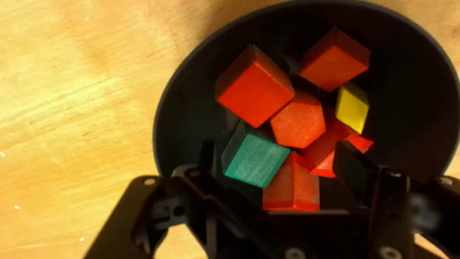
To switch this shot from landscape to portrait, suppose you rotate it a quarter turn to the left, counterclockwise. Would the green block @ column 256, row 160 then sit below or above the small yellow block @ column 353, row 108?
Answer: below
If the small yellow block @ column 353, row 108 gets towed away from the middle of the image, which side goes first, right or left?
Answer: right
